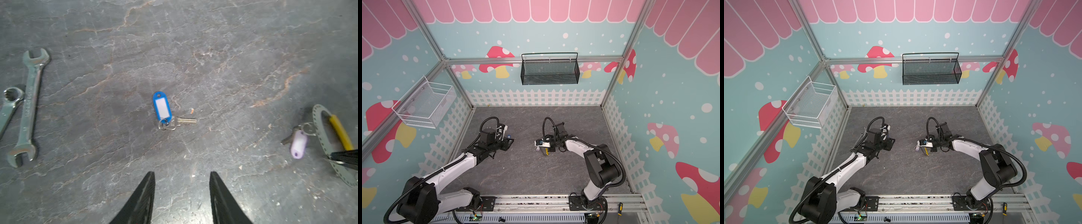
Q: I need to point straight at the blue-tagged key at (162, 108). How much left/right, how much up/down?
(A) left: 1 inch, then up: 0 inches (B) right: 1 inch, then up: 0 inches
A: A
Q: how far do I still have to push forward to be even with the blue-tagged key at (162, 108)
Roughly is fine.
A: 4 inches
